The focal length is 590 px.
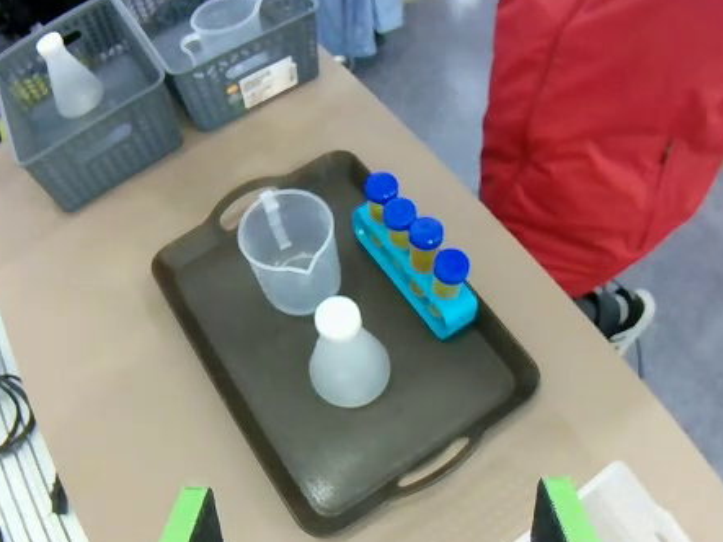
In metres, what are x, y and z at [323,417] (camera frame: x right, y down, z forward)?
(-0.039, 0.149, 0.596)

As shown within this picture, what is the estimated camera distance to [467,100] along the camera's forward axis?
2.065m

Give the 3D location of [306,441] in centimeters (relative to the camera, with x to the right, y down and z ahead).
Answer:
(-5.7, 17.3, 58.5)

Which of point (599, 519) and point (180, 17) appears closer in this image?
point (599, 519)

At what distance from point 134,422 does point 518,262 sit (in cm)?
47.2

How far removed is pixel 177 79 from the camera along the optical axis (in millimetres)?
708

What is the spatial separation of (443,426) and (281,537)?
7.80 inches

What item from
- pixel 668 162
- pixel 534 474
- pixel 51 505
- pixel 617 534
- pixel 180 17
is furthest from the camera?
pixel 180 17

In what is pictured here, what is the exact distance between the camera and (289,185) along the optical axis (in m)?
0.734

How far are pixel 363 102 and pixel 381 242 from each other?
27.8 centimetres

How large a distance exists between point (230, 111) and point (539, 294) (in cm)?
48.4

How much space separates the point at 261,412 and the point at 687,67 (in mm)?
567

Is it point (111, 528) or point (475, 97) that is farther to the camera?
point (475, 97)

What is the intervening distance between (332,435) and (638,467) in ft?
1.060

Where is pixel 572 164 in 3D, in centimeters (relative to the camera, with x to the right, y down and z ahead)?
(25.2, -13.2, 67.9)

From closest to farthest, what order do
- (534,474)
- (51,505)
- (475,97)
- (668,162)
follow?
(534,474)
(668,162)
(51,505)
(475,97)

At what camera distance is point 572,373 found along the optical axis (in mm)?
603

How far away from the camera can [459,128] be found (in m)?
1.998

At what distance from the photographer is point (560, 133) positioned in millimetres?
668

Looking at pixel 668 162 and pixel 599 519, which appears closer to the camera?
pixel 599 519

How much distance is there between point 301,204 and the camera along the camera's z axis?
2.009 feet

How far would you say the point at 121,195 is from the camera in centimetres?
77.5

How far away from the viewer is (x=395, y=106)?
81.43 inches
